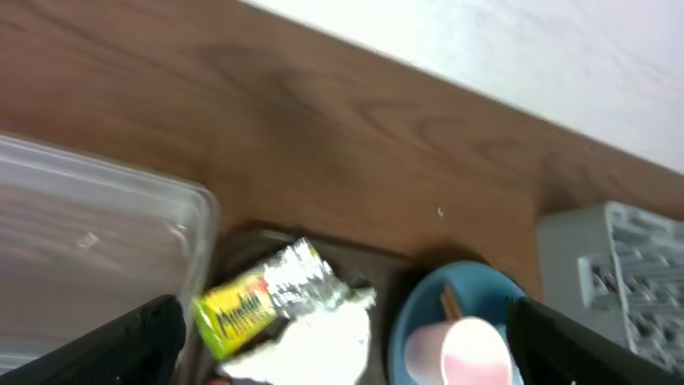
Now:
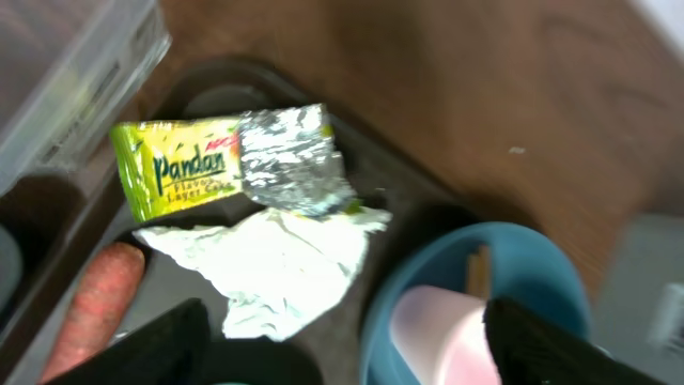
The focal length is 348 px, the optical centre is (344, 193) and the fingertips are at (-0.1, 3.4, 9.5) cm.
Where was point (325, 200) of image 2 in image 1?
[331, 298]
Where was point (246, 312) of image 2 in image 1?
out of view
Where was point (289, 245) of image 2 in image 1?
[318, 337]
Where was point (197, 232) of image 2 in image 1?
[258, 354]
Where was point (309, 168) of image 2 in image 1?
[313, 281]
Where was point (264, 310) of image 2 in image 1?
out of view
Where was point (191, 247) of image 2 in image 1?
[258, 365]
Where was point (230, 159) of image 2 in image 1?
[262, 297]
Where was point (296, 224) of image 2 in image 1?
[318, 320]
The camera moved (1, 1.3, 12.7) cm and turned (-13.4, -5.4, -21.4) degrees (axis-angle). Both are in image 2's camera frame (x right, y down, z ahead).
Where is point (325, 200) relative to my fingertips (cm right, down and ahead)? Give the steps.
In image 1: (331, 298)
Lens distortion: small
Corrected for the turn = (331, 298) rotated by (13.4, 5.4, 21.4) degrees = (342, 210)
Disparity in x = 342 − 325 = 17 px
Pixels from centre = 342 − 344 = -2 px
Depth = (focal length × move right − pixels from centre × move ahead) ÷ disparity = (348 × 1 − (-2) × 12.7) ÷ 17 = (348 − (-25.4)) ÷ 17 = 373.4 ÷ 17 = 22.0 cm
Right of the camera = (x − centre x) × depth ÷ focal length = (325 − 344) × 22.0 ÷ 348 = -1.2 cm
Down from the camera = (y − centre y) × depth ÷ focal length = (200 − 193) × 22.0 ÷ 348 = 0.4 cm
Offset = (right, down, depth) − fingertips = (-1.2, 0.4, 22.0) − (-0.1, 3.4, 9.5) = (-1.1, -3.0, 12.5) cm
Between the fingers? no
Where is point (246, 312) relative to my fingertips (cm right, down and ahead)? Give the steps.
In image 1: out of view, so can't triangulate
Depth by eye ≈ 23.1 cm
Right of the camera = (x − centre x) × depth ÷ focal length = (246 − 344) × 23.1 ÷ 348 = -6.5 cm
Down from the camera = (y − centre y) × depth ÷ focal length = (312 − 193) × 23.1 ÷ 348 = 7.9 cm
Offset = (right, down, depth) − fingertips = (-6.5, 7.9, 23.1) − (-0.1, 3.4, 9.5) = (-6.4, 4.5, 13.6) cm
Between the fingers? no
